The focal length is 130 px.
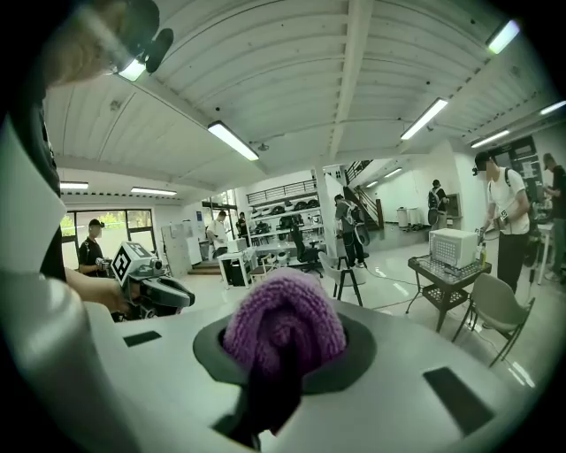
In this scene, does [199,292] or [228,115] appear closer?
[228,115]

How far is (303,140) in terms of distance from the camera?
270.1cm

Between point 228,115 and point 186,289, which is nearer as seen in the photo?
point 186,289

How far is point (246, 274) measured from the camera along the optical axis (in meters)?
2.870

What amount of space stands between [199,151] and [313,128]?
2348 mm

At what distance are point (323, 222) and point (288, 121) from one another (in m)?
2.467

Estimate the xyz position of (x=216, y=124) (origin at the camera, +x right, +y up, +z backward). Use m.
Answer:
(-0.872, 1.335, -1.328)

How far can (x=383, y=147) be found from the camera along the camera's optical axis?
3081mm

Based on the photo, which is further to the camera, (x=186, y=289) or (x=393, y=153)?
(x=393, y=153)

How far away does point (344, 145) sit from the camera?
10.008 feet

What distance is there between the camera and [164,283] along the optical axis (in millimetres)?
207

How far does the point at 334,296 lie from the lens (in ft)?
6.374

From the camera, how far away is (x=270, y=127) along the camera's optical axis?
2.110m

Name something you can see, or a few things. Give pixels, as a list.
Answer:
- cloth [285, 327]

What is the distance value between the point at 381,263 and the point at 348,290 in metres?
1.336

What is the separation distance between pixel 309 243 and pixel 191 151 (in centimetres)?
337.9

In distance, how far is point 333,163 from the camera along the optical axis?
352.5 cm

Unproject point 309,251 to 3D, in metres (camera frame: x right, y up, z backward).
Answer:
(0.557, -0.514, -3.078)
